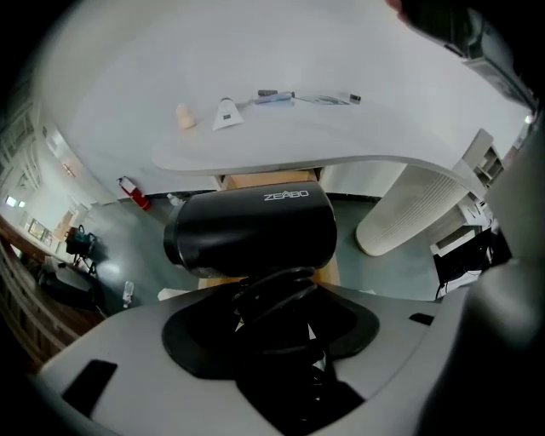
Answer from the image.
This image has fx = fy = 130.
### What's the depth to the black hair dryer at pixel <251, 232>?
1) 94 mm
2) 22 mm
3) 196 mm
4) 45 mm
1

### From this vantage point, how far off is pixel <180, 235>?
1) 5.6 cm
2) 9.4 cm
2

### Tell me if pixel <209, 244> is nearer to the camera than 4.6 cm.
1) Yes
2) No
2

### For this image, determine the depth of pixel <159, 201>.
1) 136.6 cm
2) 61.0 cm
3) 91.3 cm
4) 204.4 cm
3

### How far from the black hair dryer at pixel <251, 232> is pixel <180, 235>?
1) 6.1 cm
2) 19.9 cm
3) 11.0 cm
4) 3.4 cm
1

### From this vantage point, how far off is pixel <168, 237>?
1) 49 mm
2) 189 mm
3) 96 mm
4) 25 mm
3

